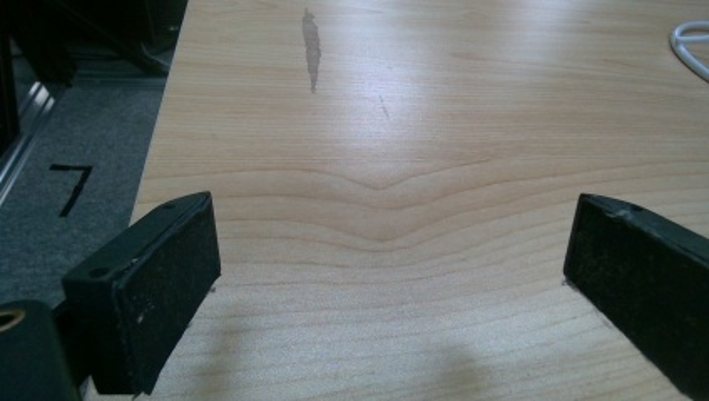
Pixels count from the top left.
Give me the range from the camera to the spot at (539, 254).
Roughly 14.0 centimetres
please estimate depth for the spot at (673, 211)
Roughly 16.4 centimetres
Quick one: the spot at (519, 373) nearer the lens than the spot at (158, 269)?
No
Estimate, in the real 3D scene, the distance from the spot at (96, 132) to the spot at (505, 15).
Roughly 143.1 centimetres
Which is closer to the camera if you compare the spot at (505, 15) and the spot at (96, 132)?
The spot at (505, 15)
